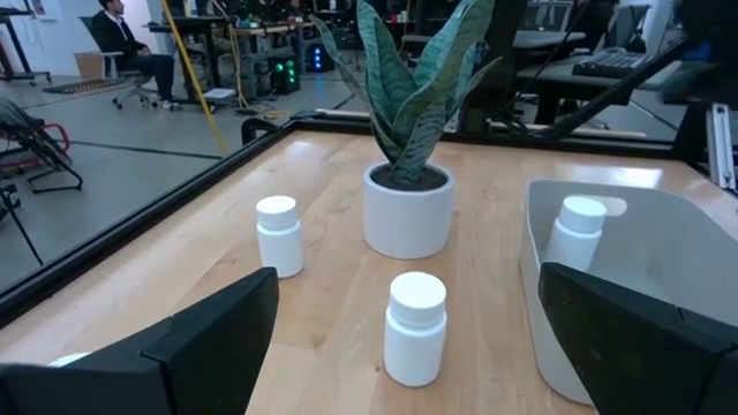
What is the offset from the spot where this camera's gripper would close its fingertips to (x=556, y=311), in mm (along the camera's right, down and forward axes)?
(38, 8, -12)

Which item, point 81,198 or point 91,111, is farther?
point 91,111

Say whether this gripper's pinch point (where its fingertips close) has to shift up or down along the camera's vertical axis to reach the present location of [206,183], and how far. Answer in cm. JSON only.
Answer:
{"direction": "up", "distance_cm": 5.8}

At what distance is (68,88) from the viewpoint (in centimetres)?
435.9

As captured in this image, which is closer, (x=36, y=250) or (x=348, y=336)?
(x=348, y=336)

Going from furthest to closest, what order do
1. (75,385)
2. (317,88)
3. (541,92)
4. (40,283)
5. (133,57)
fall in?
(317,88) > (133,57) > (541,92) > (40,283) > (75,385)

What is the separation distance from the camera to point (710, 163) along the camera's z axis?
581 millimetres

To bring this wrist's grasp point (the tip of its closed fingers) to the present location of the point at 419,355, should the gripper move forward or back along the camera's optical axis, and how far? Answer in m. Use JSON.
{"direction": "forward", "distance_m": 0.133}

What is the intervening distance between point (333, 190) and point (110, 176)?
104.45 inches

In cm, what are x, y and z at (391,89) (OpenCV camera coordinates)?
(1.8, -11.4, 34.9)

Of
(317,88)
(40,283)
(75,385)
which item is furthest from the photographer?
(317,88)

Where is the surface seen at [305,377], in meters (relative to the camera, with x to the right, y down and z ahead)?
(-0.048, 0.118, 0.264)

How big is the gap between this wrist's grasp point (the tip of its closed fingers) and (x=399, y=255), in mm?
282

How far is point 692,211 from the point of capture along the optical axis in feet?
1.059

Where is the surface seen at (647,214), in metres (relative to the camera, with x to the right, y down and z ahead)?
(0.267, 0.004, 0.358)

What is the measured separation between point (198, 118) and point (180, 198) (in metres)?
3.788

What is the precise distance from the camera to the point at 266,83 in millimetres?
4873

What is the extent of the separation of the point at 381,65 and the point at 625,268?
31.6 centimetres

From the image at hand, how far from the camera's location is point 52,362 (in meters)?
0.271

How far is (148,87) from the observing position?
4.446 meters

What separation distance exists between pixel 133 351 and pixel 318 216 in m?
0.408

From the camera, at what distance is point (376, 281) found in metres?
0.357

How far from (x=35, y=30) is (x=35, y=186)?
3192mm

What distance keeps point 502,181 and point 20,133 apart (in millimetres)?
2999

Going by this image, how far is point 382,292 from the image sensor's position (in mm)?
344

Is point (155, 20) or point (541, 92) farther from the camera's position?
point (155, 20)

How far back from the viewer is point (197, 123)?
11.987 ft
